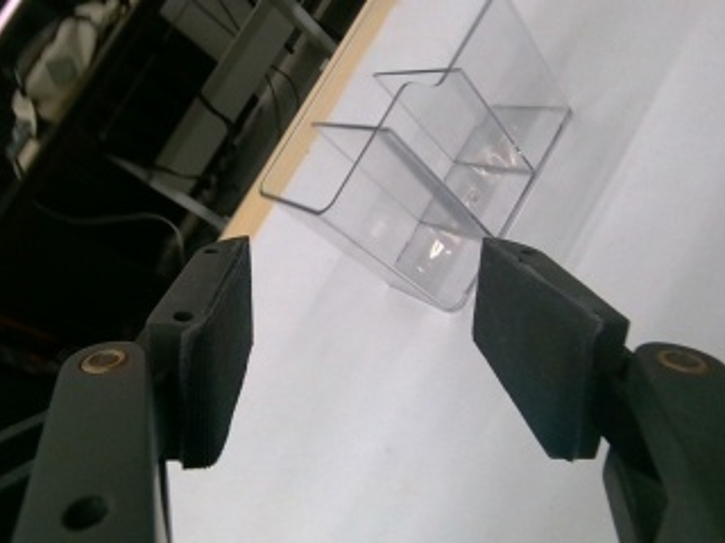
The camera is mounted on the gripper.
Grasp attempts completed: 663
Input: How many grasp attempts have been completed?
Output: 663 grasp attempts have been completed.
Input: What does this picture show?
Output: It shows an open robot gripper above a white table with a transparent compartmented container on it.
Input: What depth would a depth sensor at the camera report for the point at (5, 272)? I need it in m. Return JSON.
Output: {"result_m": 1.362}
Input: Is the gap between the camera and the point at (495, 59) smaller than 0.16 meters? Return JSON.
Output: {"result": false}
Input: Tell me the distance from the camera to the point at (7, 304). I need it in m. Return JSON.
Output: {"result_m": 1.414}
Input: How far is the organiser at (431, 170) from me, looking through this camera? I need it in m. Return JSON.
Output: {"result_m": 0.207}
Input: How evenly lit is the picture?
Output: The tabletop is bright, while the area beyond its edge is quite dark.
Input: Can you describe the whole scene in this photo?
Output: Two dark gripper fingers reach in from the left and right over a white tabletop with a light wood-coloured edge. Beyond them sits a clear plastic container with divided compartments. Past the table edge is a dark, cluttered background with cables and grey metal-looking supports.
